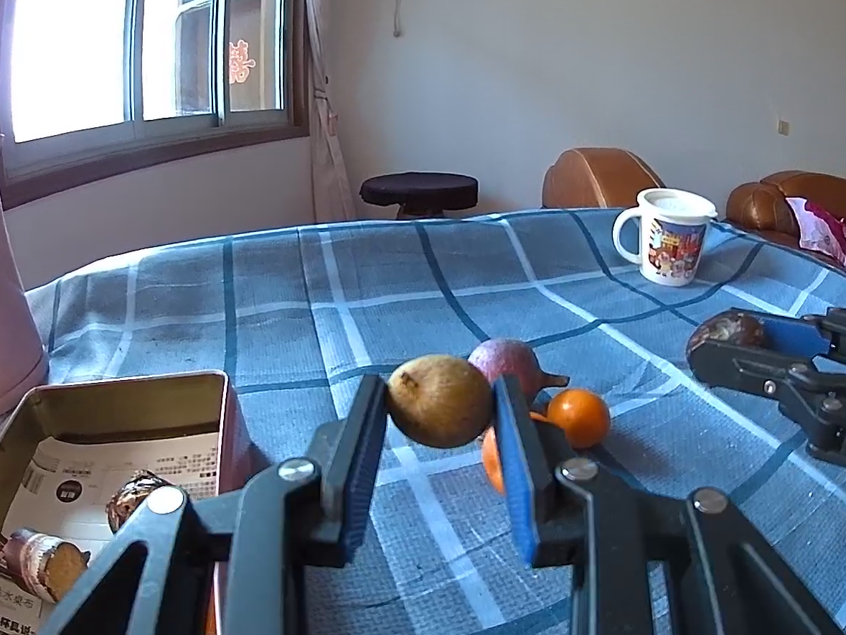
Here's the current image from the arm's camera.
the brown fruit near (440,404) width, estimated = 1.1 in
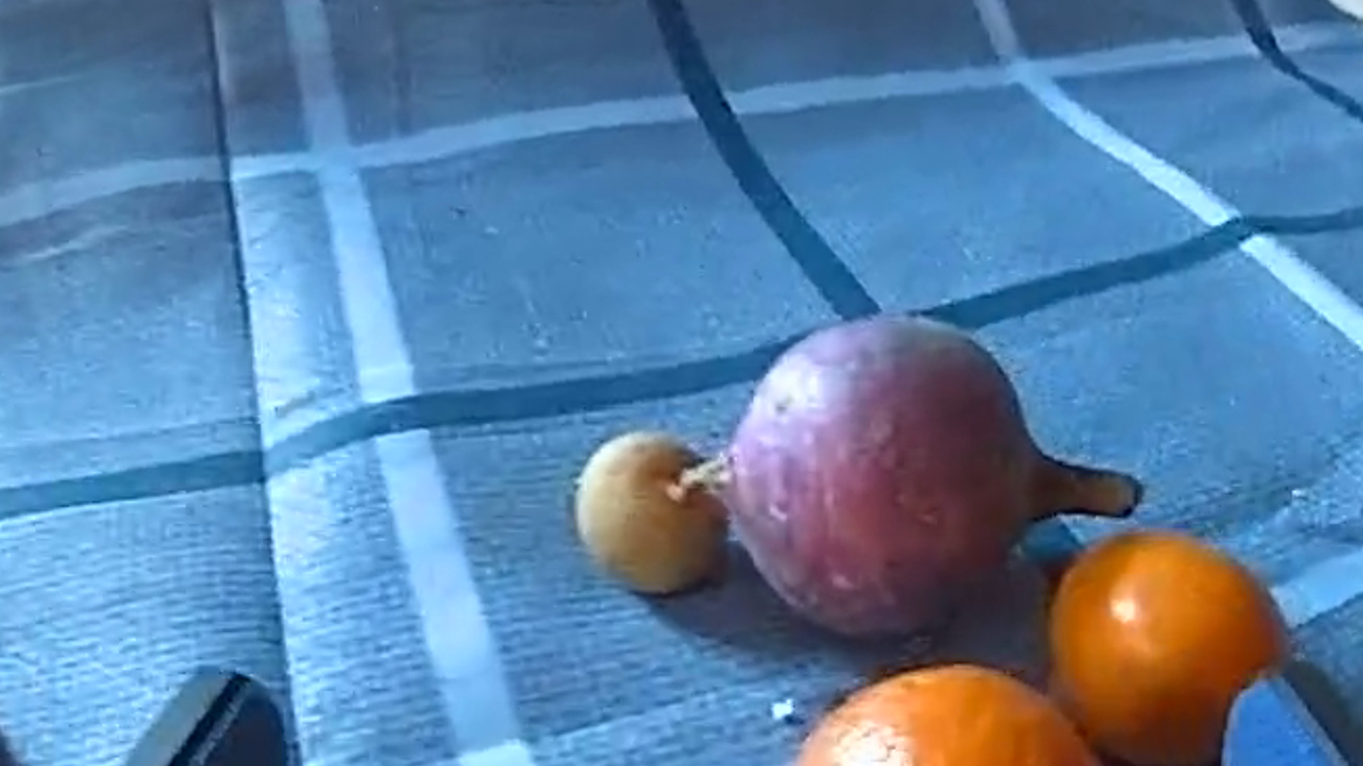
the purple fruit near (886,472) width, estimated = 1.8 in
